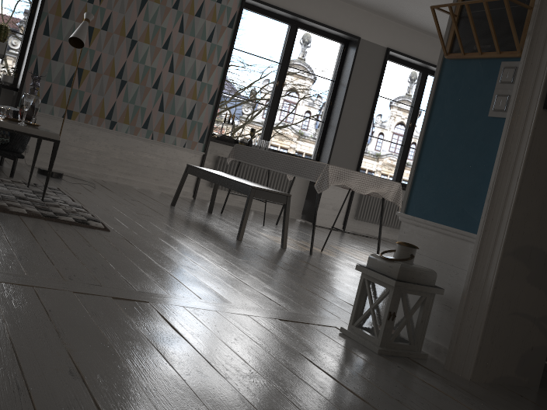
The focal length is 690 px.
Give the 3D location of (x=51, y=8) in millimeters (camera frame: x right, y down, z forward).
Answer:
(-2449, -2162, 7363)

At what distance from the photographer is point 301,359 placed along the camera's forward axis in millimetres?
2608

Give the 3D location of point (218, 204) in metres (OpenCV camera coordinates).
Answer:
(-0.69, -0.01, 8.69)

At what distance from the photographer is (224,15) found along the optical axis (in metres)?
8.32

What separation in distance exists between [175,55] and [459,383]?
6131mm

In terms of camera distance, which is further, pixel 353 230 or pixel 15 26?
pixel 15 26

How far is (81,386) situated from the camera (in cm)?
181

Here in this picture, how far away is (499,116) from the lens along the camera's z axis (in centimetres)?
309

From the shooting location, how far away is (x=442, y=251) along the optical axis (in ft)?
10.7

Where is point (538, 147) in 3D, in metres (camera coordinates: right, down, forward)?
(1.12, -0.24, 2.93)

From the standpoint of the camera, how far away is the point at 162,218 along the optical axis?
19.0ft

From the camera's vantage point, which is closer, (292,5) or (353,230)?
(292,5)

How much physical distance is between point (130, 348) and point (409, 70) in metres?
47.8

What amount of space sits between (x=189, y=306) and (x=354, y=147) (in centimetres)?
685

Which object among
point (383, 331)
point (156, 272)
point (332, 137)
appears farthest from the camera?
point (332, 137)

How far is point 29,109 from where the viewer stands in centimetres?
514

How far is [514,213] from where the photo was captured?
2928 millimetres

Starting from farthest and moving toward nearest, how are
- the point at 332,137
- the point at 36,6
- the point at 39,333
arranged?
1. the point at 332,137
2. the point at 36,6
3. the point at 39,333

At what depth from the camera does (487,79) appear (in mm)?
3205

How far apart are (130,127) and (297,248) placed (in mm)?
2950

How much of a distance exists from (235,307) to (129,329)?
838 millimetres

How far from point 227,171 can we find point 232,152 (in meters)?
1.50

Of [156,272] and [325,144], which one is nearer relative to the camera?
[156,272]
